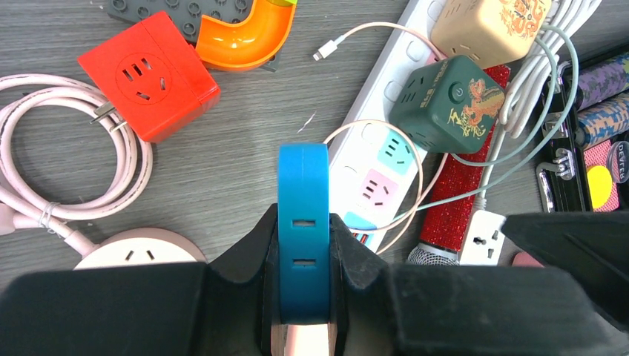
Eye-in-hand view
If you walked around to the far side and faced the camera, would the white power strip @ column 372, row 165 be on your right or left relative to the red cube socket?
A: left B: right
A
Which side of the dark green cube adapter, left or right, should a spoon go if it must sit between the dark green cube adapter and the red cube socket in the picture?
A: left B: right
A
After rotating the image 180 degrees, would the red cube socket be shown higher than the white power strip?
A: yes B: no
B
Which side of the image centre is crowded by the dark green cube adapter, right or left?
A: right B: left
A
